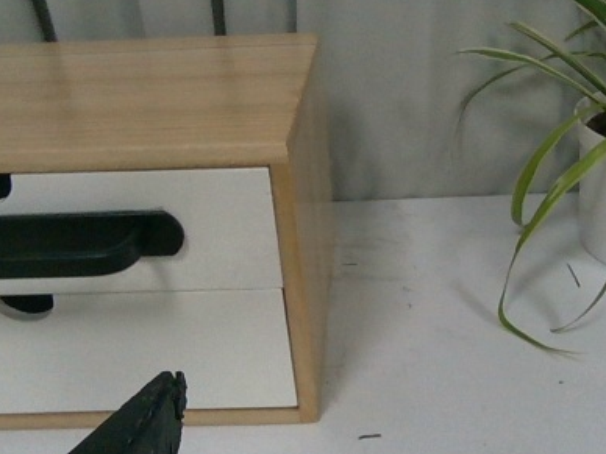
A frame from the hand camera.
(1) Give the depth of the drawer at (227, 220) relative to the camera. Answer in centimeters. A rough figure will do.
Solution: Around 35cm.
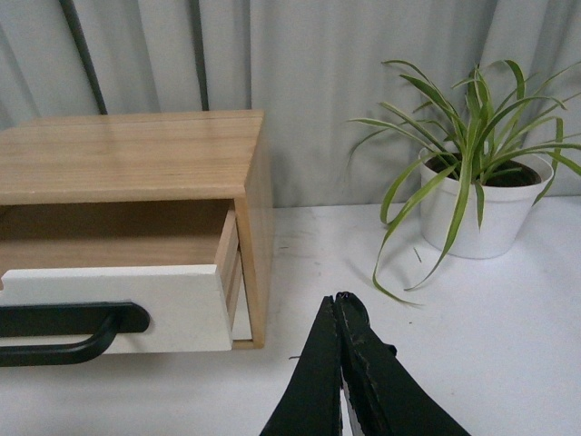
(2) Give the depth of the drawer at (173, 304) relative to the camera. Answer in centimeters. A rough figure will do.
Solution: Around 24cm.
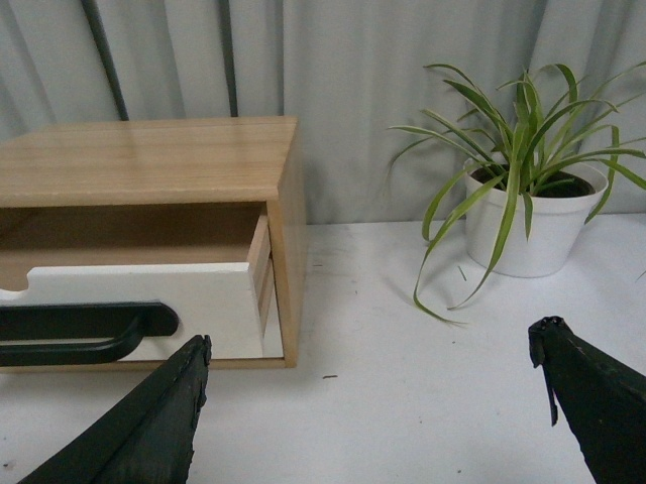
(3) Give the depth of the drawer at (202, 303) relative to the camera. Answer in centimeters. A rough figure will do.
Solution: Around 26cm.
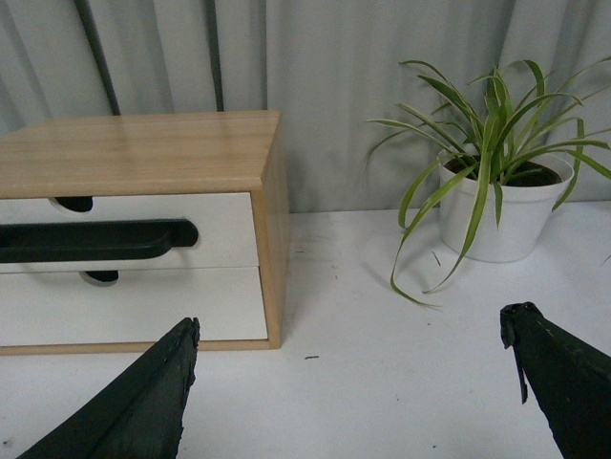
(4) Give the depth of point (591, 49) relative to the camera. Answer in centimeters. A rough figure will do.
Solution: Around 53cm.
